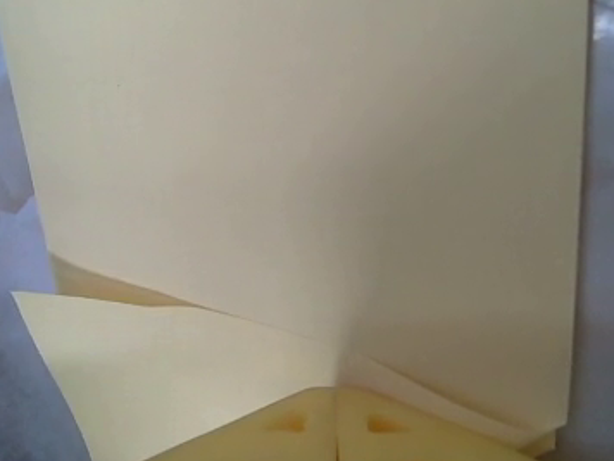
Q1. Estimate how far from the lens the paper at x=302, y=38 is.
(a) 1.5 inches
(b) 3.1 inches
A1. b

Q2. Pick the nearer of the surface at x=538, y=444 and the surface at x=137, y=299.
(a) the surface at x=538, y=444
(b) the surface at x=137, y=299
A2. a

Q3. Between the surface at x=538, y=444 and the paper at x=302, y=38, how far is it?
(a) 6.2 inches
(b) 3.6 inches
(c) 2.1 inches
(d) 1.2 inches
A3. c

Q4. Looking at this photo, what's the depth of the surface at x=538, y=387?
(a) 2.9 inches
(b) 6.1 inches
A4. a

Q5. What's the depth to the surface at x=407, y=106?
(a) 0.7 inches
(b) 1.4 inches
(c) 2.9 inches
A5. c

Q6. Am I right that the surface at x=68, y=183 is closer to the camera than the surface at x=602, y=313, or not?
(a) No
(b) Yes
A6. a

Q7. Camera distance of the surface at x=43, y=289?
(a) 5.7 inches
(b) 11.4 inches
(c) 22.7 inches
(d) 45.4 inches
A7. a

